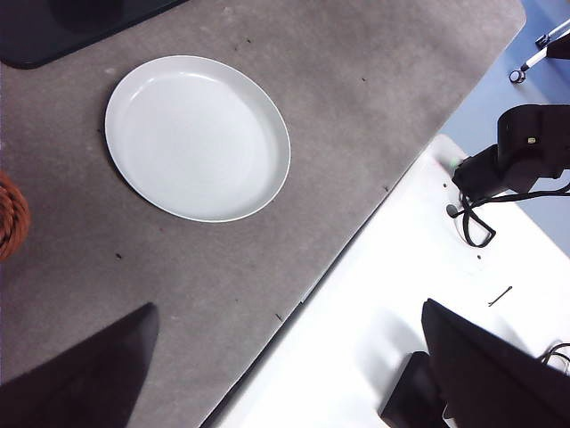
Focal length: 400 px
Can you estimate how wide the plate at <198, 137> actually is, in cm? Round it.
Just about 19 cm.
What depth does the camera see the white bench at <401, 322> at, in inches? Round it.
18 in.
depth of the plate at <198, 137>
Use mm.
422 mm from the camera.
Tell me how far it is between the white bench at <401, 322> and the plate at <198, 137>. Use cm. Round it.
Roughly 30 cm.
